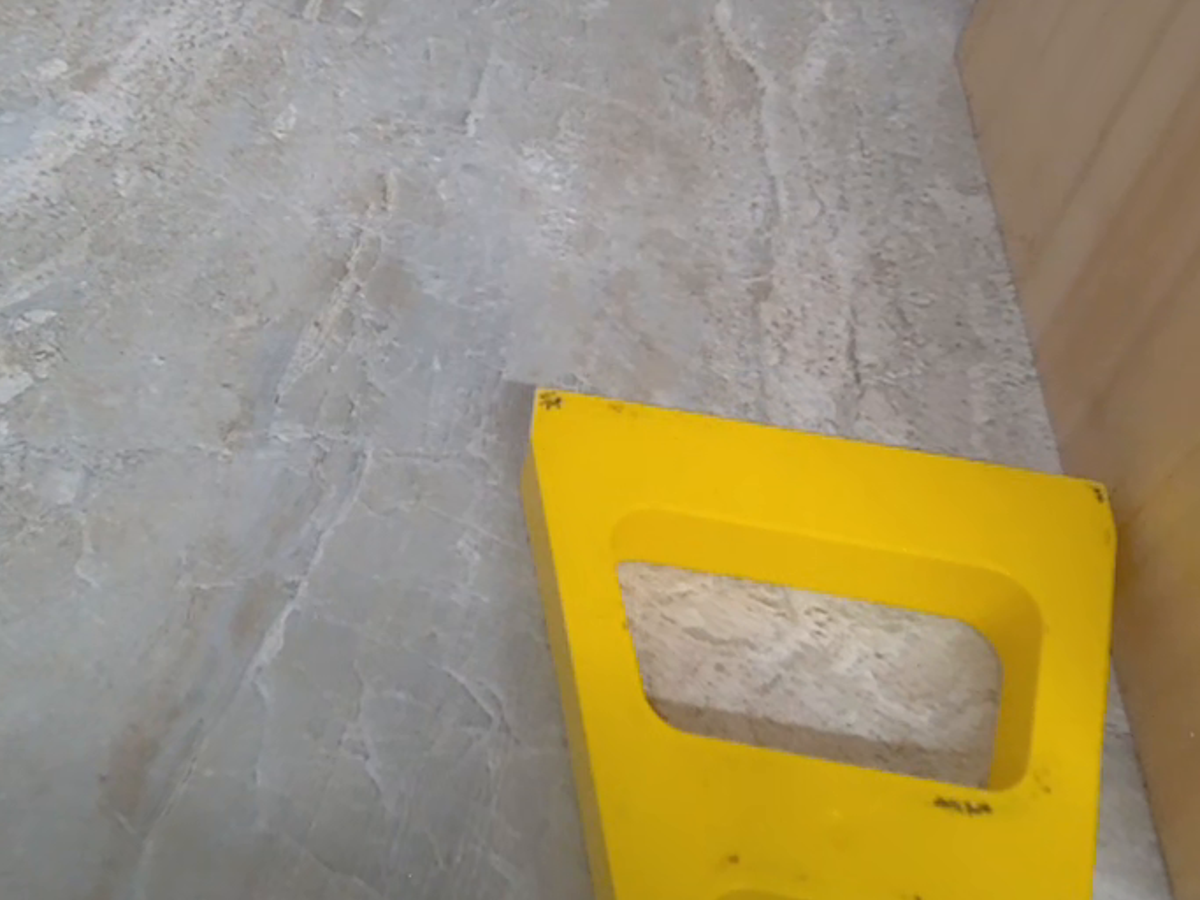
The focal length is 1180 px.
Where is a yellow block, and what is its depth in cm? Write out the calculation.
Pixel: (730, 835)
Endpoints: (589, 844), (1091, 873)
Size in the image = √((1091 - 589)² + (873 - 844)²) = 503 px
True size ≈ 6.7 cm
Distance = focal length × true size / size in the image = 1180 × 6.7 / 503 = 15.7 cm
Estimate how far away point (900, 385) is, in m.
0.224
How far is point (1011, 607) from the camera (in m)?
0.186
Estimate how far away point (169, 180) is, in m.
0.254
